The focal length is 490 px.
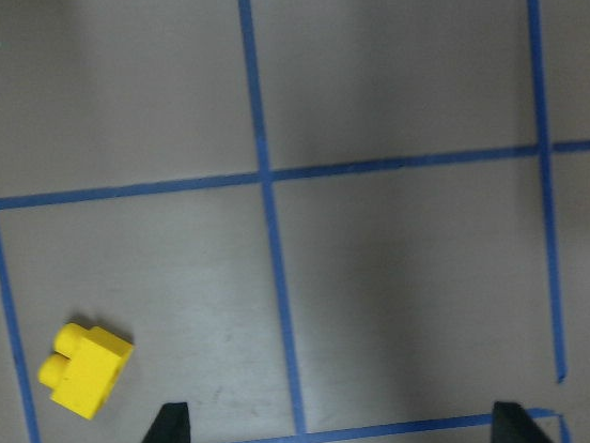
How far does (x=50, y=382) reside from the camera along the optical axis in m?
0.417

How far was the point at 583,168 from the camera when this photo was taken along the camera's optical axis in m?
0.410

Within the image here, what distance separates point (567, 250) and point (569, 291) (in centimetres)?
3.6

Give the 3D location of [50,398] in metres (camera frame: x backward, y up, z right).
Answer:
(-0.432, -0.154, -0.212)

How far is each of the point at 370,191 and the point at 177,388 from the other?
0.238m

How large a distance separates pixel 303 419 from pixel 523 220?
257mm

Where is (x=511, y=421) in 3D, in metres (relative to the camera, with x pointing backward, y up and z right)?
(-0.131, -0.054, 0.058)

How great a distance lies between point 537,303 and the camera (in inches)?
16.63

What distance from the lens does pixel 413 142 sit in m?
0.407

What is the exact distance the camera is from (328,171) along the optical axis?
40.9 centimetres

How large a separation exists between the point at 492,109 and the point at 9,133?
15.50 inches

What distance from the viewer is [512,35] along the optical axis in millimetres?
398

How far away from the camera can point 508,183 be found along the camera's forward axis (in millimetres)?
411

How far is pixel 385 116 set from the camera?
1.327 feet

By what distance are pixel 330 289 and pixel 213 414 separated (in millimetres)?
152

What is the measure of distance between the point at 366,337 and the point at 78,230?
10.18 inches

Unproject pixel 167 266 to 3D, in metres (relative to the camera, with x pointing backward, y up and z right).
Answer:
(-0.418, -0.038, -0.107)

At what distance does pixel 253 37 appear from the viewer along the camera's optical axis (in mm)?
398
